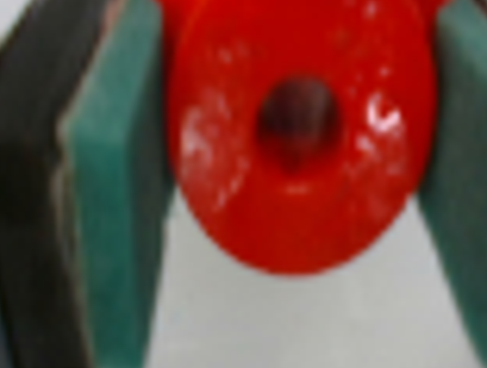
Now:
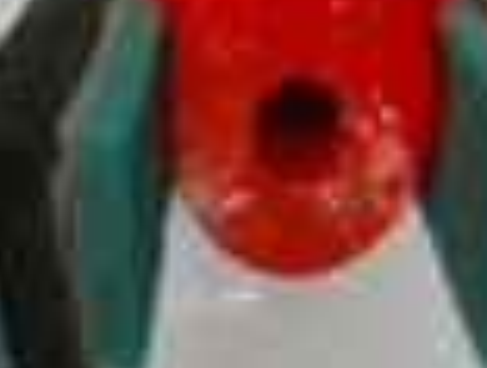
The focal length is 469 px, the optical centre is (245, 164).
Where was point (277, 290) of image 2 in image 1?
[297, 299]
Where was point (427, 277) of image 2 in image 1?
[438, 279]
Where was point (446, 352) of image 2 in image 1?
[455, 347]
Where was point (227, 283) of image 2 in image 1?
[249, 297]
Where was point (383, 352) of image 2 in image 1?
[397, 351]
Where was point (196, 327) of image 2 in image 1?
[219, 339]
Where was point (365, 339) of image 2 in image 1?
[380, 340]
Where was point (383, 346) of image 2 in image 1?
[397, 345]
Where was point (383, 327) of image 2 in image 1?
[397, 328]
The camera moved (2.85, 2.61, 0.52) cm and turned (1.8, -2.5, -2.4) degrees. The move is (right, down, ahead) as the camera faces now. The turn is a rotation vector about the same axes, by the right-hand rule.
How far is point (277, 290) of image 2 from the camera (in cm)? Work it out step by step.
Same point in image 1: (297, 299)
Lens distortion: too large to triangulate
Depth ≈ 36.8 cm
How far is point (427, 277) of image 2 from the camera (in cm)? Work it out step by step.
Same point in image 1: (438, 279)
Lens distortion: too large to triangulate
Depth ≈ 36.5 cm
